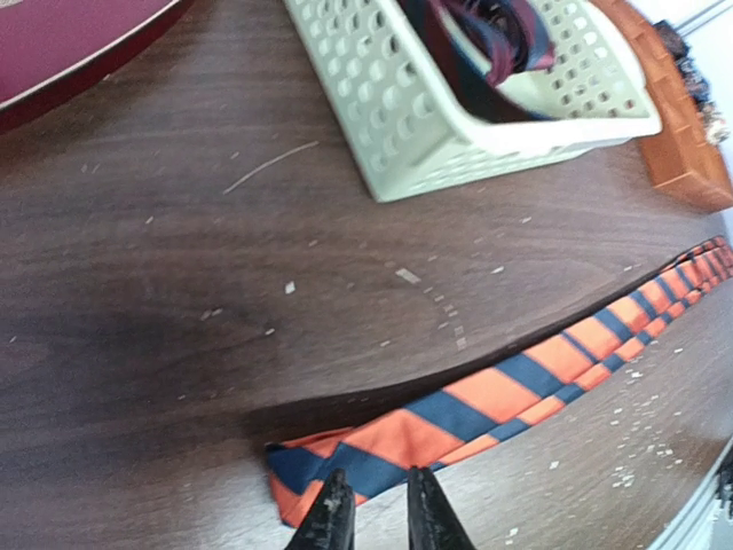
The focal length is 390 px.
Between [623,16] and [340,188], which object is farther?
[623,16]

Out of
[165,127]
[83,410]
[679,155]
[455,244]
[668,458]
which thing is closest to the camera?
[83,410]

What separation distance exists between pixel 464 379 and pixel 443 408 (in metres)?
0.020

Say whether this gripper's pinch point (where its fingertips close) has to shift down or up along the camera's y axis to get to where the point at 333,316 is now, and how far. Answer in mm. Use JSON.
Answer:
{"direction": "up", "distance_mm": 38}

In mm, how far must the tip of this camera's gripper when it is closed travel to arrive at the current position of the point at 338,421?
75

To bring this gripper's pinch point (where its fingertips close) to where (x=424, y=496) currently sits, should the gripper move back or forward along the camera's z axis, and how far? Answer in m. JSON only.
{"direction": "back", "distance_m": 0.019}

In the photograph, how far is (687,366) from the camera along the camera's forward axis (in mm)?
315

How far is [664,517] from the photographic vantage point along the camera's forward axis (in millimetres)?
263

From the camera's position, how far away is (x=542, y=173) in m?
0.259

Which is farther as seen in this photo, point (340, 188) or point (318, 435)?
point (340, 188)

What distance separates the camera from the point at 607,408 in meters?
0.243

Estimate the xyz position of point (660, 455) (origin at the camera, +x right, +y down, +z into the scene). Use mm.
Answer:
(264, 158, 269)

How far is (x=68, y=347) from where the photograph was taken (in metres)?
0.124

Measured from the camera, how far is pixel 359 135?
180 millimetres

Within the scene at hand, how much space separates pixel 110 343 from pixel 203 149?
0.098 meters

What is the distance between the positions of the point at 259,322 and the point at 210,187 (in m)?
0.067

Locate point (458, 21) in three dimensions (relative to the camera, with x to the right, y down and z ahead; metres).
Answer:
(0.045, -0.145, 0.174)

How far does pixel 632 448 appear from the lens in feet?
0.822

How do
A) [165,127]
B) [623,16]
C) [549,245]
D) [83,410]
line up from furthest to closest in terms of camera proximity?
[623,16], [549,245], [165,127], [83,410]

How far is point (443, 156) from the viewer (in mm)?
145

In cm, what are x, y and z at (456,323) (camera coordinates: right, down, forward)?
(4.2, 2.0, 20.1)

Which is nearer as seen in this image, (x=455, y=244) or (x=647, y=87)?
(x=455, y=244)

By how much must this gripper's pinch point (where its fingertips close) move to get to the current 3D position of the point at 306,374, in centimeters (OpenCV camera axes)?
(-3.2, -1.4, 7.1)

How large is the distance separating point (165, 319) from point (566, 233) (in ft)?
0.846

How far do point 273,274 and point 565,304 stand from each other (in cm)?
18.9

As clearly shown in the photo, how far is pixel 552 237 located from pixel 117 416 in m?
0.273

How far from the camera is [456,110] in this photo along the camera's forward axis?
0.383ft
